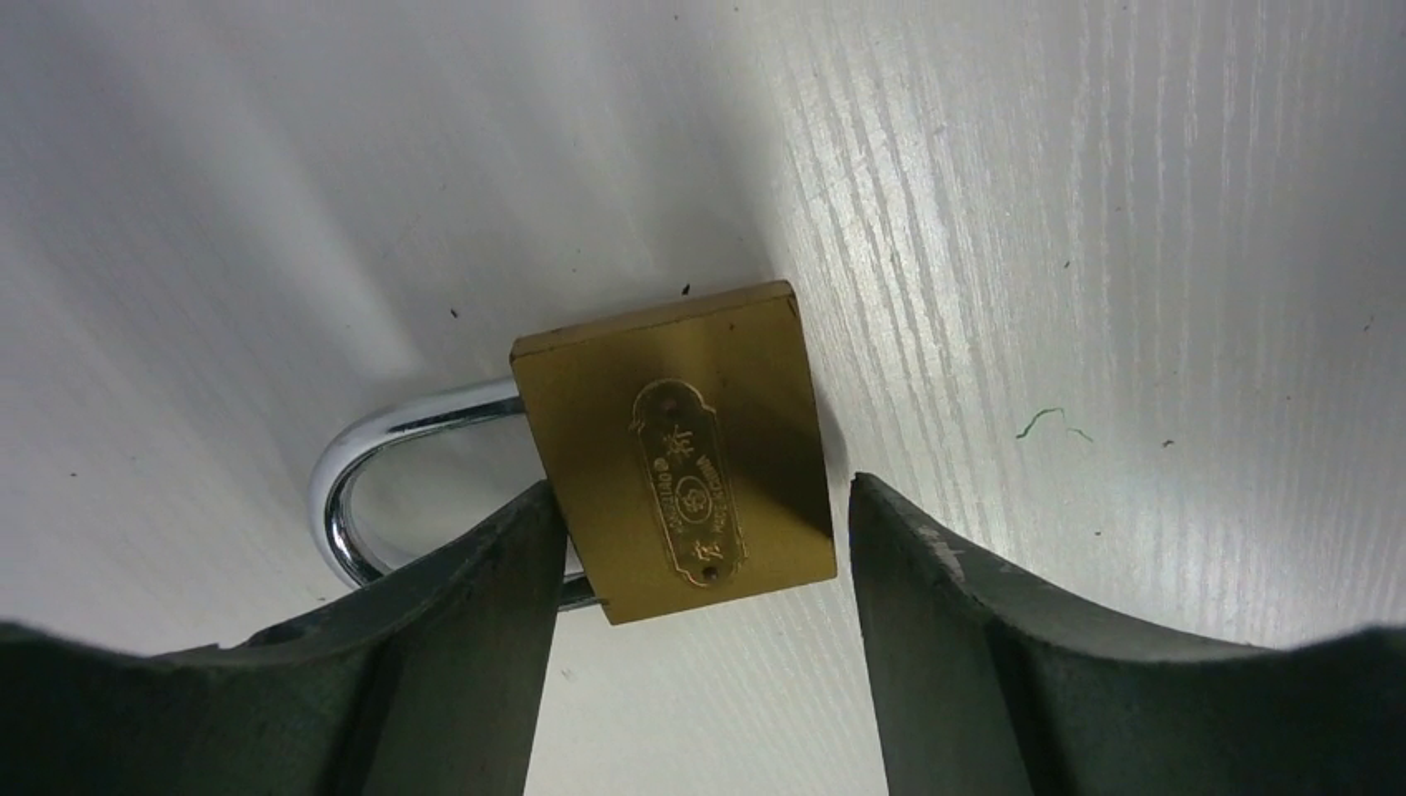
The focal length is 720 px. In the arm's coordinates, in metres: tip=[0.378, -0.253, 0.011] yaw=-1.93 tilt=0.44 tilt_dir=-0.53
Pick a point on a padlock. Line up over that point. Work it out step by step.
Padlock: at (665, 398)
Spot straight below the gripper: (705, 490)
Error right in the picture ≈ -0.007 m
Error up in the picture ≈ 0.028 m
Picture right, in the arm's axes = (cos(yaw), sin(yaw)) = (cos(-1.93), sin(-1.93)) = (-0.352, -0.936)
Picture up, in the arm's axes = (-sin(yaw), cos(yaw)) = (0.936, -0.352)
Move = error right × picture right + error up × picture up = -0.007 × (-0.352, -0.936) + 0.028 × (0.936, -0.352) = (0.029, -0.003) m
Target = tip + move = (0.378, -0.253) + (0.029, -0.003) = (0.407, -0.256) m
Length of the move = √(0.029² + (-0.003)²) = 0.029 m
Lined up before the move (within 0.02 m)? 0.029 ≥ 0.02, so no
